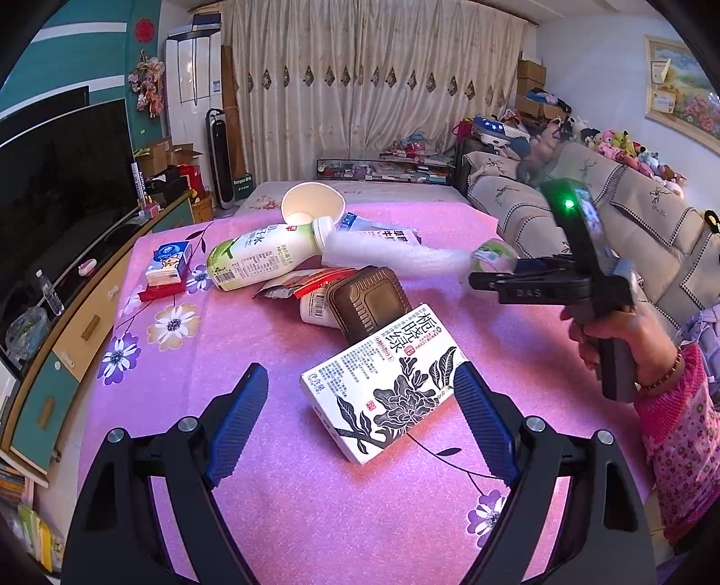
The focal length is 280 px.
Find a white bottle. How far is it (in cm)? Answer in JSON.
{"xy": [263, 254], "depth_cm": 27.2}
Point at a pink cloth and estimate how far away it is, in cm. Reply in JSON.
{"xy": [308, 516], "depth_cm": 13.9}
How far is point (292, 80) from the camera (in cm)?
200.0
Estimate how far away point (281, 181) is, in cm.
256.8
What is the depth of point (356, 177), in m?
2.333
